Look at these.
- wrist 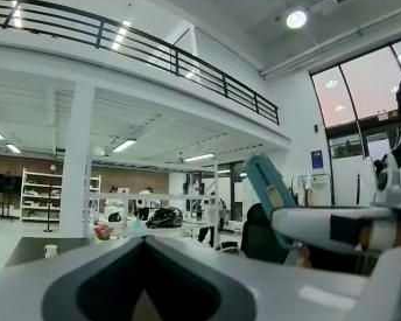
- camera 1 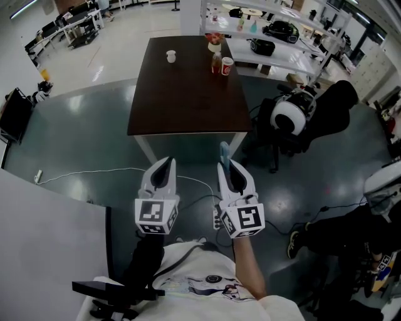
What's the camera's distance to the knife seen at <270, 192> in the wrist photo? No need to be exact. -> Approximately 18 centimeters.
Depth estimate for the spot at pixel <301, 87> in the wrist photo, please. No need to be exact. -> 506 centimeters.
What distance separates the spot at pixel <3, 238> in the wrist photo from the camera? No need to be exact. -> It's about 215 centimeters away.
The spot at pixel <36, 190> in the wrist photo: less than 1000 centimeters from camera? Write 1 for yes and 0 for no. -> 1
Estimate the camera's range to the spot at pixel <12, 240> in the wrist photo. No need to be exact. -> The depth is 222 centimeters.
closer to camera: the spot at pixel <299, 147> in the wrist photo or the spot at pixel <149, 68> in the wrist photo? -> The spot at pixel <149, 68> in the wrist photo is closer to the camera.
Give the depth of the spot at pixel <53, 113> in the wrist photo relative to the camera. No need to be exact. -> Roughly 206 centimeters from the viewpoint.
